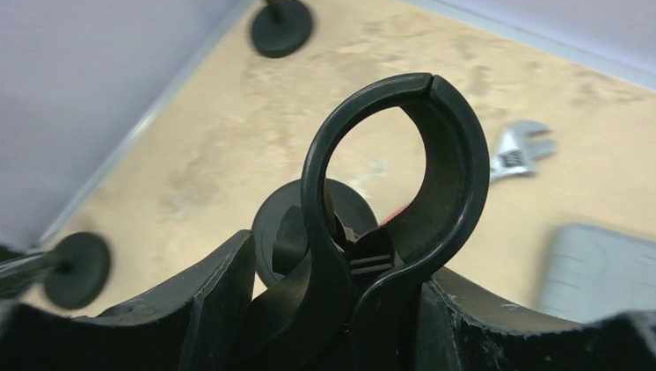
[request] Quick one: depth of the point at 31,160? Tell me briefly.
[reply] The camera is separated from the point at 31,160 by 55.1 cm.
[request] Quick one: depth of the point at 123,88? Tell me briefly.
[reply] The camera is separated from the point at 123,88 by 61.1 cm.
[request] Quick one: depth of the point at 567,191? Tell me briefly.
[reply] The camera is separated from the point at 567,191 by 42.8 cm.
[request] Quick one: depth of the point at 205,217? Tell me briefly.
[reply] The camera is separated from the point at 205,217 by 52.0 cm.
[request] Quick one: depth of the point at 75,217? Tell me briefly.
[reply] The camera is separated from the point at 75,217 by 57.5 cm.
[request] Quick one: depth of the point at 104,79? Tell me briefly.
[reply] The camera is separated from the point at 104,79 by 58.1 cm.
